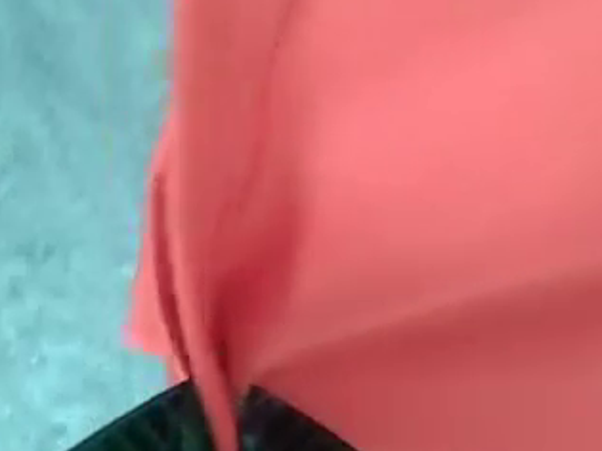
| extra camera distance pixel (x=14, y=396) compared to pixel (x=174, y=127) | 4.8 cm |
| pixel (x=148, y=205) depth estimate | 14.9 cm |
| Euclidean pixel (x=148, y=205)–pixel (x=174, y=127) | 2.1 cm |
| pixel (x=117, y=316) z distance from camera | 16.5 cm |
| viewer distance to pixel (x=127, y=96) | 13.9 cm |
